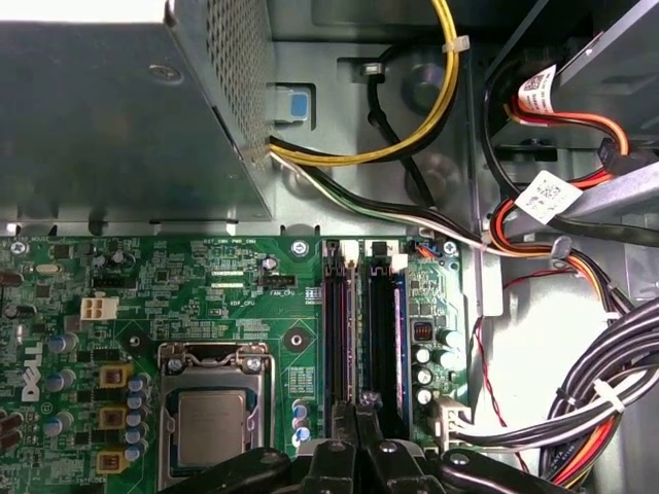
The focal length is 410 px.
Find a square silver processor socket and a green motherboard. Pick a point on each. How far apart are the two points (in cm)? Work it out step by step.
Square silver processor socket: pixel (211, 416), depth ~ 18.2 cm
Green motherboard: pixel (161, 355), depth ~ 18.7 cm
Gap in the image plane ~ 3.6 cm
Depth gap = 18.7 - 18.2 = 0.5 cm
Total distance = sqrt(gap in the image plane**2 + depth gap**2) = sqrt(3.6**2 + 0.5**2) = 3.6 cm
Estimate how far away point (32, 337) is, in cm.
18.8
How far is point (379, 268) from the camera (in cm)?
18.9
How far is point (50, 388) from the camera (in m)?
0.184
